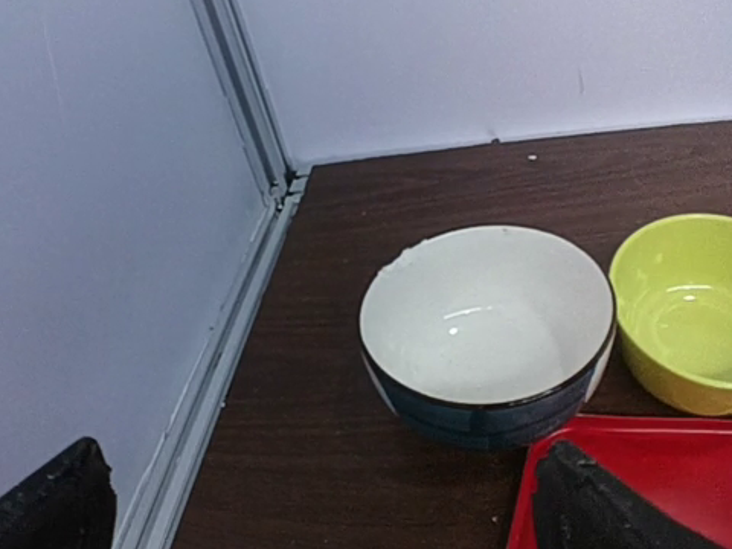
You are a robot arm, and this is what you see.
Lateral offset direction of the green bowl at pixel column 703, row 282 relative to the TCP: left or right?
right
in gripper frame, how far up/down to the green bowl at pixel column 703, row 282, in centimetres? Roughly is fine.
down by 5
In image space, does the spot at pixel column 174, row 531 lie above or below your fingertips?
below
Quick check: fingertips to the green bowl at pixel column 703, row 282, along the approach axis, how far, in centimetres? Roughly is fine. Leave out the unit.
13
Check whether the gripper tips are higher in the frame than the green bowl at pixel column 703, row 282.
no
